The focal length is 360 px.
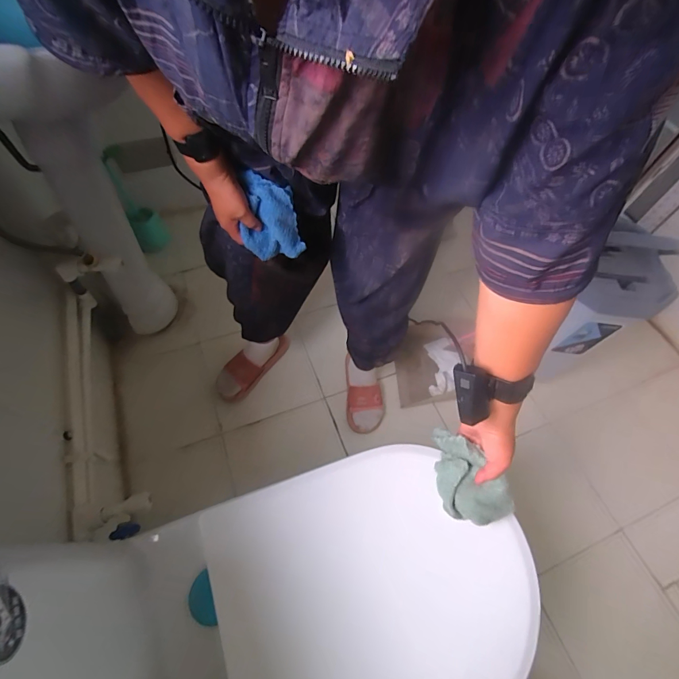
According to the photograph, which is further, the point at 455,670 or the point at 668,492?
the point at 668,492

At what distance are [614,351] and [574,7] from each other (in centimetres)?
132.0

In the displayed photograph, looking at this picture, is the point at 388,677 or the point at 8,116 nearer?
the point at 388,677

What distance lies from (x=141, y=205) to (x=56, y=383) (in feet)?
2.271

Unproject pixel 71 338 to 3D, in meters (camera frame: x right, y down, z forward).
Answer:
(-0.624, -0.003, 0.844)

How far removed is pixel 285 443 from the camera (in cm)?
100.8

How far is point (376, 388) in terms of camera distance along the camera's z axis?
1.049 m

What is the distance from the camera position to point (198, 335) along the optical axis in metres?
1.148

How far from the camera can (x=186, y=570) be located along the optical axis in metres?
0.526

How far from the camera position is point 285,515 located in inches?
20.58

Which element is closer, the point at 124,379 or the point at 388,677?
the point at 388,677

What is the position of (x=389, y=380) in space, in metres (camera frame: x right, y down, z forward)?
(0.152, 0.125, 1.107)

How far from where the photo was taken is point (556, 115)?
8.08 inches

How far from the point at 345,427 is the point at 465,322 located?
21.85 inches

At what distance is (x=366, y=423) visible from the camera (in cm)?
99.6

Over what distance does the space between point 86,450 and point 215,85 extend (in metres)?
0.762

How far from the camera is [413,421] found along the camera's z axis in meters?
1.043

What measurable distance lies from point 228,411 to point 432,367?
0.634 m

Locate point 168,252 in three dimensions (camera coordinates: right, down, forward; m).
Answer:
(-0.642, -0.326, 1.357)

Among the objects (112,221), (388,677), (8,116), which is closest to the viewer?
(388,677)

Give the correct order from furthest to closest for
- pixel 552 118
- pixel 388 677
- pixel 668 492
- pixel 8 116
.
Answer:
pixel 668 492 > pixel 8 116 > pixel 388 677 > pixel 552 118

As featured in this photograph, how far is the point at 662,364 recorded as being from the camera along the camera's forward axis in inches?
47.79

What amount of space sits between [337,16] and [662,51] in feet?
0.509
